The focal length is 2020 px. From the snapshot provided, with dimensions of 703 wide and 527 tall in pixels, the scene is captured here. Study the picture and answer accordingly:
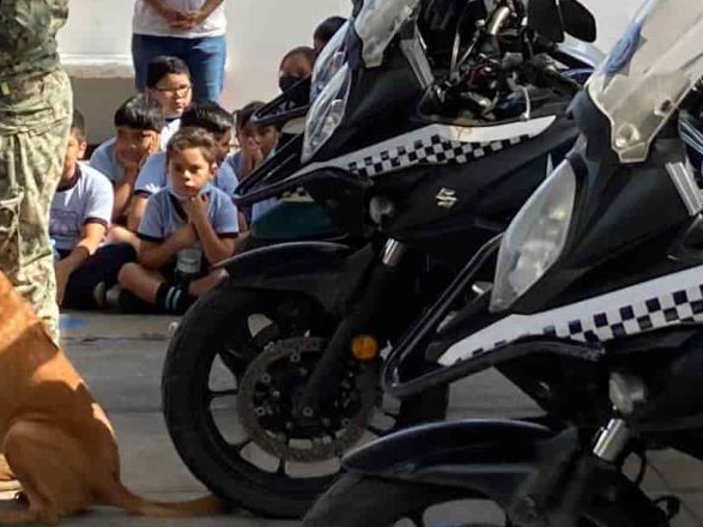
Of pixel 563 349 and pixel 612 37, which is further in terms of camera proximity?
pixel 612 37

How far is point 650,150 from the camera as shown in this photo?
3.46 metres

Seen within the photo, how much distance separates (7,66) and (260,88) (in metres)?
6.29

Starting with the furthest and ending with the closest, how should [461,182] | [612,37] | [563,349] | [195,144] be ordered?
[612,37] > [195,144] > [461,182] > [563,349]

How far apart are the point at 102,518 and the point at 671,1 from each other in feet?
8.18

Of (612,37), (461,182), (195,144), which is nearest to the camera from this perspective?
(461,182)

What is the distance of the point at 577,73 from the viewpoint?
550cm

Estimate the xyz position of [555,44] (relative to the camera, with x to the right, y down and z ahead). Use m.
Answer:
(0.53, -0.57, 5.30)

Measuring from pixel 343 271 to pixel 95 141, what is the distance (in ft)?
22.8

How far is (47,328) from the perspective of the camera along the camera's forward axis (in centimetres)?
586

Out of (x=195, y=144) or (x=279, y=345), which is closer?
(x=279, y=345)

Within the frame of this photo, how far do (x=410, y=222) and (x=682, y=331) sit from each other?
1670mm

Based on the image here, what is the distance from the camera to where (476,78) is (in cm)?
506

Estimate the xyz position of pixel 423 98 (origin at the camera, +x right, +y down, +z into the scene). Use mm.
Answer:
(178, -409, 5013)

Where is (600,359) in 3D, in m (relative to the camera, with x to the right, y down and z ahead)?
(0.42, 0.16, 3.42)

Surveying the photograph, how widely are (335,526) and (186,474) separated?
2.44 meters

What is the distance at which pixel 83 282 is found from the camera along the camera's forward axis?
26.8ft

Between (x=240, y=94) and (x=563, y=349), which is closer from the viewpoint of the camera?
(x=563, y=349)

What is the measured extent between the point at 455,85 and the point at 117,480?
1.41m

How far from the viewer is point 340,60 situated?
5.35 metres

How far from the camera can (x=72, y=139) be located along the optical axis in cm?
807

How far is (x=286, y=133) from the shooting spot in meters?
5.79

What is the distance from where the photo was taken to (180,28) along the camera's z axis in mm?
10147
